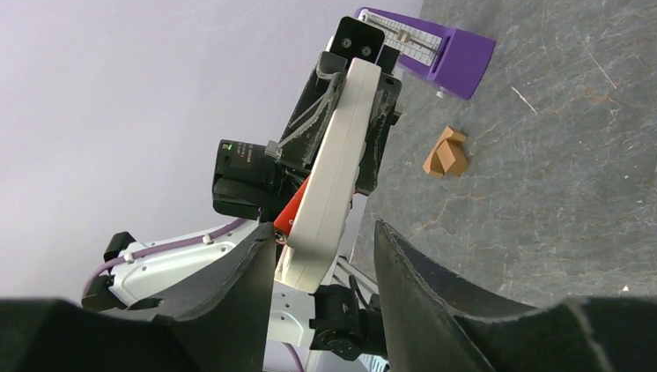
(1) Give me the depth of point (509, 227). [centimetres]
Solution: Estimated at 43.8 cm.
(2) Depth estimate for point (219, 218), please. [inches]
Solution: I'd estimate 30.6 in.
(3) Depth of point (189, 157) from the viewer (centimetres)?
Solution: Somewhere near 75.7 cm.
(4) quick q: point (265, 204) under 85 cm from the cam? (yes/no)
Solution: yes
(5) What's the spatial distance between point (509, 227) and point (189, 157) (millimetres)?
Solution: Somewhere around 590 mm.
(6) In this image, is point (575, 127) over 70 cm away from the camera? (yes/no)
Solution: no
